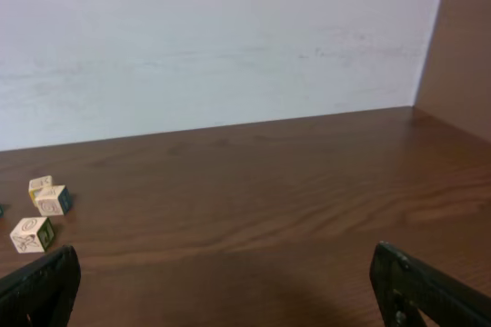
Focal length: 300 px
Query: What's the spacing between the jaw tips and the blue-faced cube at column 53, row 199 in m?
Result: 0.361
